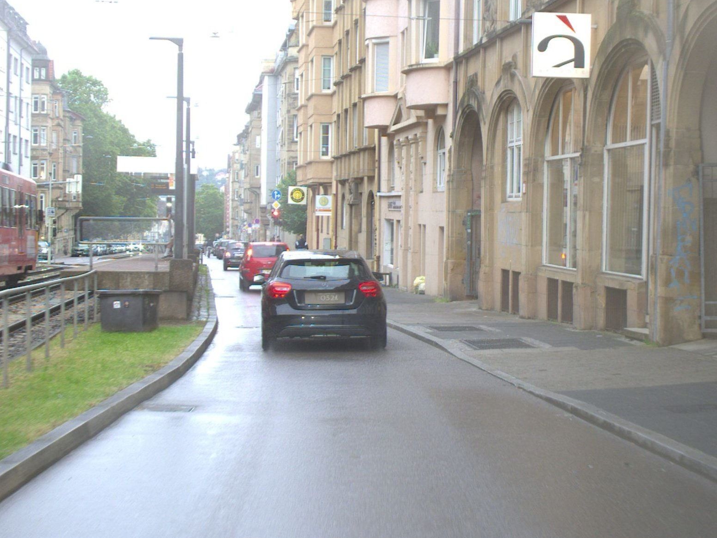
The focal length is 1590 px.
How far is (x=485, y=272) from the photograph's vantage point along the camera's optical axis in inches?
1501

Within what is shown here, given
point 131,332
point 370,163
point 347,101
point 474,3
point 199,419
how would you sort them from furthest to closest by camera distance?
point 347,101 > point 370,163 > point 474,3 > point 131,332 > point 199,419

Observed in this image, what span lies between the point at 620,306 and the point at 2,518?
16.8 metres

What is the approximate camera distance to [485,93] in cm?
3558

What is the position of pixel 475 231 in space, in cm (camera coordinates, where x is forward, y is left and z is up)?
(3810, -280, 88)

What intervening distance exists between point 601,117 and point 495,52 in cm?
1023

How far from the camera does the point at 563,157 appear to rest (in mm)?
29191

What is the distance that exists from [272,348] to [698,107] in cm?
654

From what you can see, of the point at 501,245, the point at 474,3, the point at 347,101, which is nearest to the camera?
the point at 501,245

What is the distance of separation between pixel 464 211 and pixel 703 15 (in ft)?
61.4

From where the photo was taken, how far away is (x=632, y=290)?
2366 centimetres

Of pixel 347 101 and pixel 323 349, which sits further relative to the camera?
pixel 347 101

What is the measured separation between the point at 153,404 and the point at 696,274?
8.66 metres

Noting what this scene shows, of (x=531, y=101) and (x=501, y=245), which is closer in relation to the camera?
(x=531, y=101)

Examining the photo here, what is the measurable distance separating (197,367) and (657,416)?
6.50m

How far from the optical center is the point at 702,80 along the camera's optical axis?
66.4ft

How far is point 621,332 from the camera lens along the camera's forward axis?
2440cm

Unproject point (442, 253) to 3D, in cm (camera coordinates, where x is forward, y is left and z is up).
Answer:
(4308, -229, 41)

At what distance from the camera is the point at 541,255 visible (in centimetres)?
2936

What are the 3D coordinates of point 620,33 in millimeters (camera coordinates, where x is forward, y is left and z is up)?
(24154, -3983, 3548)

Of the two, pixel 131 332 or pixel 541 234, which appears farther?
pixel 541 234

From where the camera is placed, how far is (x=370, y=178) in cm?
6148

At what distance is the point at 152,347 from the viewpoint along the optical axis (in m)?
21.4
